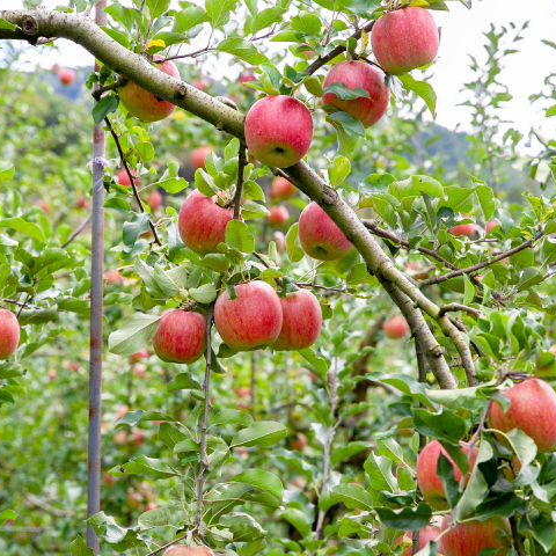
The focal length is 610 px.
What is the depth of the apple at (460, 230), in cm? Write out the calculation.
Edge pixels: (448, 230), (476, 230)
Real size ≈ 11.0 cm
Apparent size = 476 − 448 = 28 px
Distance = focal length × real size / apparent size = 610 × 11.0 / 28 = 239.6 cm
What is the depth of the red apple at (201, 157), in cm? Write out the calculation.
Edge pixels: (203, 145), (203, 168)
Real size ≈ 12.2 cm
Apparent size = 168 − 145 = 23 px
Distance = focal length × real size / apparent size = 610 × 12.2 / 23 = 323.6 cm
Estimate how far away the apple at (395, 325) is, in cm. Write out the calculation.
Edge pixels: (382, 326), (408, 326)
Real size ≈ 14.0 cm
Apparent size = 408 − 382 = 26 px
Distance = focal length × real size / apparent size = 610 × 14.0 / 26 = 328.5 cm
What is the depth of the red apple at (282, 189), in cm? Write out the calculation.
Edge pixels: (270, 189), (295, 189)
Real size ≈ 12.6 cm
Apparent size = 295 − 270 = 25 px
Distance = focal length × real size / apparent size = 610 × 12.6 / 25 = 307.4 cm
